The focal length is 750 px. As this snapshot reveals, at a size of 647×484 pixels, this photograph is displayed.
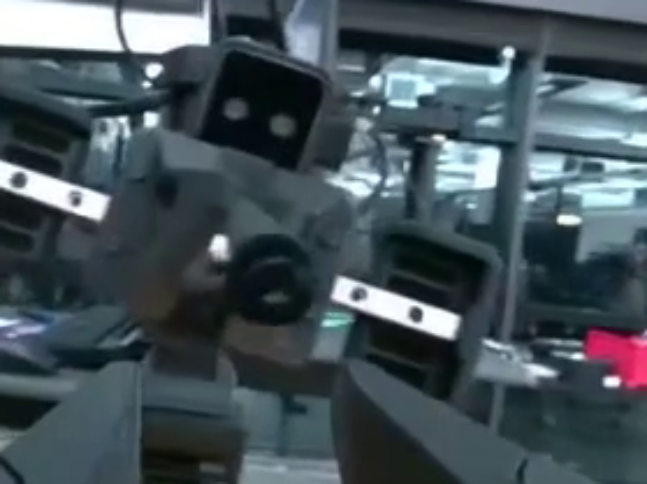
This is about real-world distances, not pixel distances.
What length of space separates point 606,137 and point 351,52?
1.190 metres

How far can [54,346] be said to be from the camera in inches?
35.66

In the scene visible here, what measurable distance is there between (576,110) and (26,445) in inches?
144.51

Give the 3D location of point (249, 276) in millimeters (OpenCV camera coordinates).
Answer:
(-23, 10, 220)

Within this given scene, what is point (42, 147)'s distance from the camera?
24.0cm

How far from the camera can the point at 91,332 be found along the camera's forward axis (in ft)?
3.214

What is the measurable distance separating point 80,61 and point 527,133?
1.943 meters

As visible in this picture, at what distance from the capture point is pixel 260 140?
0.933 ft

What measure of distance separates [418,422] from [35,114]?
7.53 inches

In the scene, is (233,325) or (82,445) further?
(233,325)

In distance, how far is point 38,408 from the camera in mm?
814

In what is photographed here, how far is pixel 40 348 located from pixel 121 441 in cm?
88.6

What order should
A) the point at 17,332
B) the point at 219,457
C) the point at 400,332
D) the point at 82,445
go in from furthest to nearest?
the point at 17,332 > the point at 219,457 > the point at 400,332 > the point at 82,445

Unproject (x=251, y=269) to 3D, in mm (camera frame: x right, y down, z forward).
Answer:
(-22, 8, 220)

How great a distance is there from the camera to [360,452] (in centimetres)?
9.5

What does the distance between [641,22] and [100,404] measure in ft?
12.038

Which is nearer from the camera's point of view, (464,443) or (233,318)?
(464,443)

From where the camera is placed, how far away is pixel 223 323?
228 millimetres

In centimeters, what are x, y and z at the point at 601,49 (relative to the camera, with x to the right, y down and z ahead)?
(112.3, -79.7, 339.4)

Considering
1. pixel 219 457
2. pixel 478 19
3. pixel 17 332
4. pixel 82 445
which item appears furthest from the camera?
pixel 478 19

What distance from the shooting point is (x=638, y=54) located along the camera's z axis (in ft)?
11.239

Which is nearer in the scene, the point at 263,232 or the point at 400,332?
the point at 263,232

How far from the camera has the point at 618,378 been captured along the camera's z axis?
2.664 m
